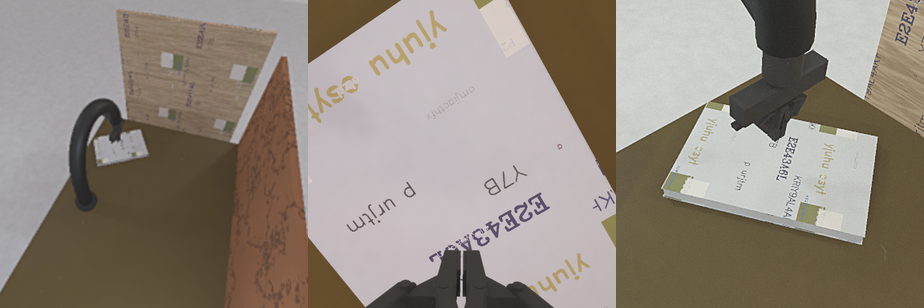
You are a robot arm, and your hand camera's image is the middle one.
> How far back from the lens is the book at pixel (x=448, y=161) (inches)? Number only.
8.4
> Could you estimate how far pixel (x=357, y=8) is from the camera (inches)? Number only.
8.1
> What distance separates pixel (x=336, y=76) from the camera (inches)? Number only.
7.8
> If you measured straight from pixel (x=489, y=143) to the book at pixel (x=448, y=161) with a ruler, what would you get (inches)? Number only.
1.0
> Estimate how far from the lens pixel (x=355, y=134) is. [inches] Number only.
8.2
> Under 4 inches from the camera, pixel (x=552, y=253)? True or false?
False
